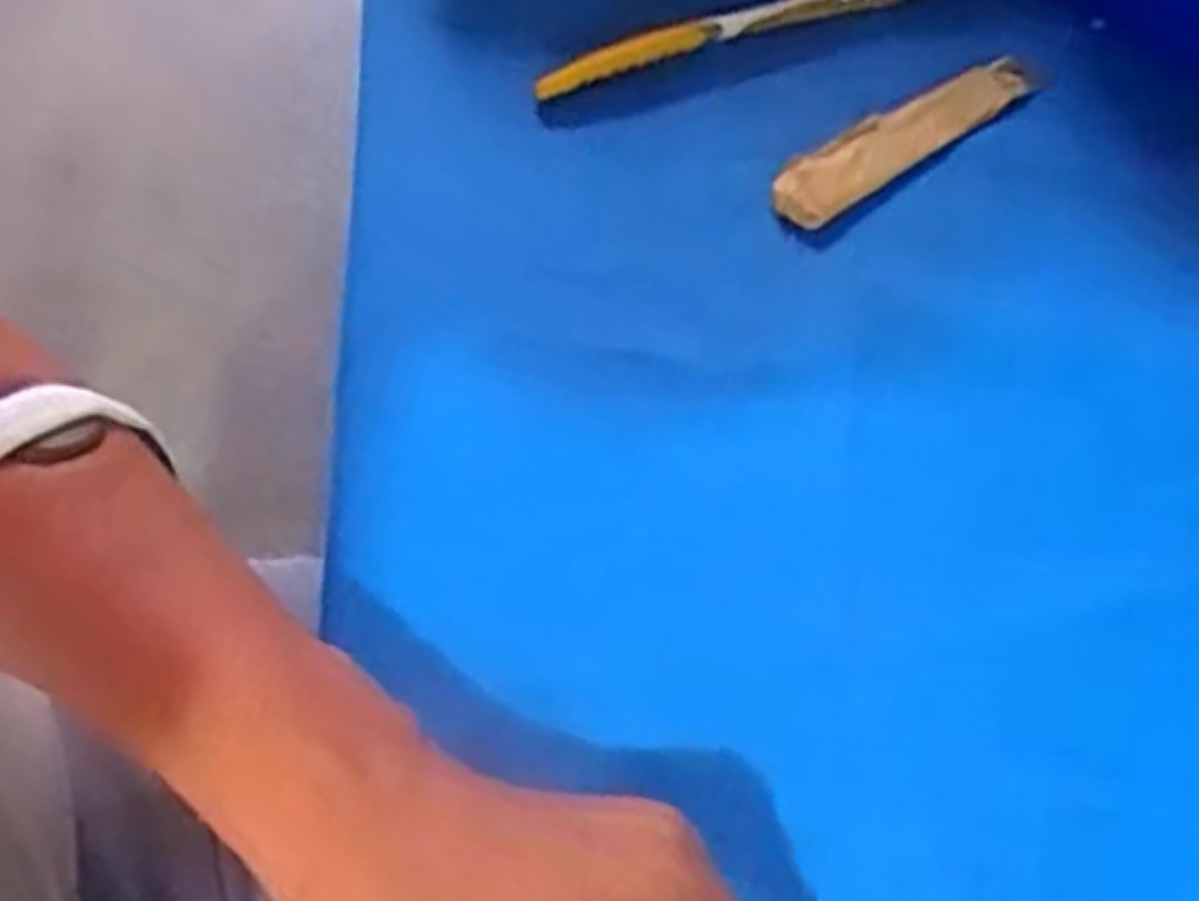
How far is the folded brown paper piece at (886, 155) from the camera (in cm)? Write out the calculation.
Endpoints: (775, 213), (1021, 64)
Physical span ≈ 9.7 cm
Span in pixels = √((1021 - 775)² + (213 - 64)²) = 288 px
Focal length ≈ 1260 px
Distance = focal length · physical span / span in pixels = 1260 · 9.7 / 288 = 42.4 cm
